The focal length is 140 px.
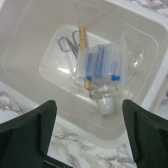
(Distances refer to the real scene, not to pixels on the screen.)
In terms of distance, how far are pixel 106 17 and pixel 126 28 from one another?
0.046 meters

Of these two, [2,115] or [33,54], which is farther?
[2,115]

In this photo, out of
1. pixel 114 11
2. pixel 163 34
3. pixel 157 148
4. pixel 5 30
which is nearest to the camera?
pixel 157 148

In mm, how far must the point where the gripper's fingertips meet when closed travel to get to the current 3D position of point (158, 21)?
172

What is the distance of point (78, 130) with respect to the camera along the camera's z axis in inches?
9.02

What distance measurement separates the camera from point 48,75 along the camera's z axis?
442 mm

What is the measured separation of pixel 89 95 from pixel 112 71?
0.398 ft

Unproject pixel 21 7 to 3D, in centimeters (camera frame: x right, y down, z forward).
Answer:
(-13.4, -16.5, 30.7)

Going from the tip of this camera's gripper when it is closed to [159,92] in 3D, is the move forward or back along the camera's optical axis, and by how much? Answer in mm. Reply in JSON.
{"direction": "forward", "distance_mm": 57}

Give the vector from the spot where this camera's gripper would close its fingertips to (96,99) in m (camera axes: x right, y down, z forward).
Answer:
(0.025, 0.020, 0.204)

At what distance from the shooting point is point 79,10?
30.0 centimetres

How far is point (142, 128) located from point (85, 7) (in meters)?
0.262

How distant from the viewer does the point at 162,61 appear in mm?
201

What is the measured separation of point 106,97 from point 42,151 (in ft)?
0.783

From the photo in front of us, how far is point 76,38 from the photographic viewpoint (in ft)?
1.386

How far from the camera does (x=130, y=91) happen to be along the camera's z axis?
379mm

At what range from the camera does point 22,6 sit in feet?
1.001

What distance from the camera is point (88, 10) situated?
28.0 cm

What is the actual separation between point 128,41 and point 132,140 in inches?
10.58

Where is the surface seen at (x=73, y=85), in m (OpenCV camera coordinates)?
(-0.032, 0.005, 0.420)

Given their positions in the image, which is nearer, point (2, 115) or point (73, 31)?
point (73, 31)

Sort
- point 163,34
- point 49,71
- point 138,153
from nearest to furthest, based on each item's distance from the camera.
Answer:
point 138,153, point 163,34, point 49,71

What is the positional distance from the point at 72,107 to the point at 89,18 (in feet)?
0.817

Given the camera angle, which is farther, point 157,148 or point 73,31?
point 73,31

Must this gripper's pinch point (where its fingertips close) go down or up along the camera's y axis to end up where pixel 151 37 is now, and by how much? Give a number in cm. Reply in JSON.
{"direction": "up", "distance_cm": 10.9}

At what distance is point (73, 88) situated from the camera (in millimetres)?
420

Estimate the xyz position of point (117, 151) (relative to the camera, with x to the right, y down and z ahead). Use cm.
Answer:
(9.6, 19.2, 38.2)
